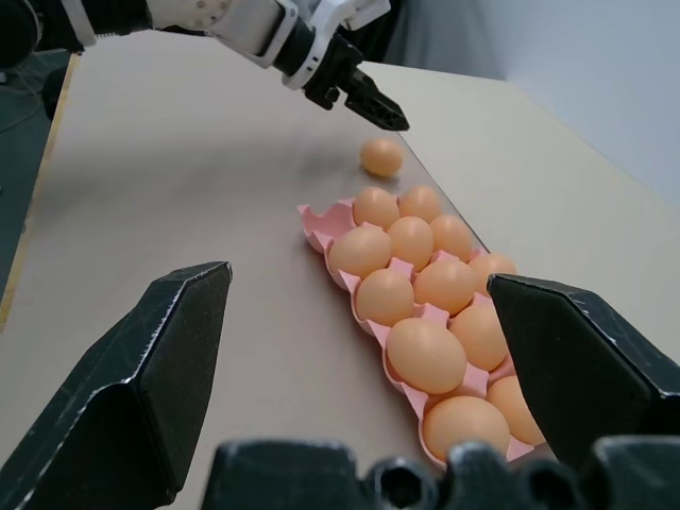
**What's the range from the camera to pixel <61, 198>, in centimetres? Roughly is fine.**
It's roughly 33 centimetres from the lens.

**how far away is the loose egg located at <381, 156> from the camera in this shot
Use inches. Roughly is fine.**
18 inches.

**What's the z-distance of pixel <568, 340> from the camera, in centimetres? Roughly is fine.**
Depth: 7 centimetres.

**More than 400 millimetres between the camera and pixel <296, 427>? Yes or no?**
No

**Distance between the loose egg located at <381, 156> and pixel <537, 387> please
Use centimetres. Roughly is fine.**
Close to 40 centimetres.

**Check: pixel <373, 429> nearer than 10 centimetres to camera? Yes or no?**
No

